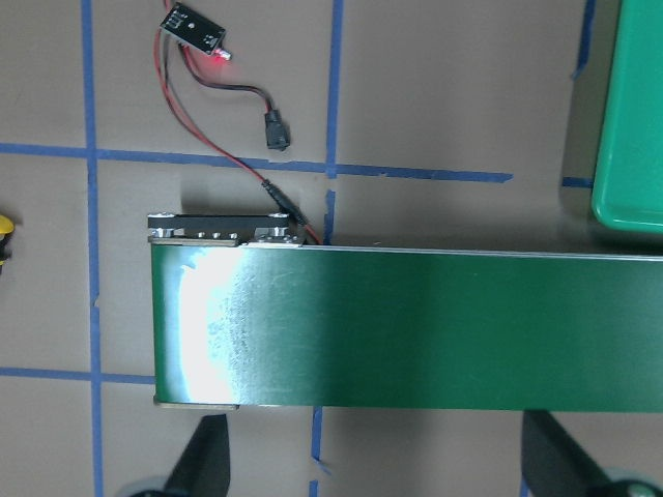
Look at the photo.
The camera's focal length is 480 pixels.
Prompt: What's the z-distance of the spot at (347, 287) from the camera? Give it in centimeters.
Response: About 42.9 centimeters.

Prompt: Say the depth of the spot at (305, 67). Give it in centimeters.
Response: About 47.0 centimeters.

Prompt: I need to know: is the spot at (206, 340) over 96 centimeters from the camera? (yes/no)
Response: No.

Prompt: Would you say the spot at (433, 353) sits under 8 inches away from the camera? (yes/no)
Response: No.

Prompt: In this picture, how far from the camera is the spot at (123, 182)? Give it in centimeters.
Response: About 48.5 centimeters.

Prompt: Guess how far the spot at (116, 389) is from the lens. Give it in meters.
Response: About 0.521 meters.

